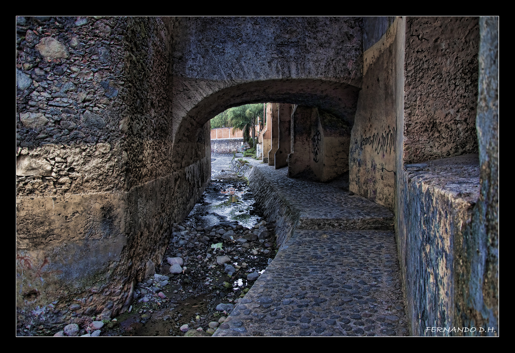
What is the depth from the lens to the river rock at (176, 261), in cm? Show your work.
Edge pixels: (167, 261), (183, 261)
Physical size parallel to the image plane ~ 22.0 cm
Size in the image = 183 - 167 = 16 px
Focal length ~ 290 px
Depth = focal length * physical size / size in the image = 290 * 22.0 / 16 = 398.8 cm
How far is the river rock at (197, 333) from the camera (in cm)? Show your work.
Edge pixels: (184, 334), (211, 334)
Physical size parallel to the image plane ~ 24.5 cm
Size in the image = 211 - 184 = 27 px
Depth = focal length * physical size / size in the image = 290 * 24.5 / 27 = 263.1 cm
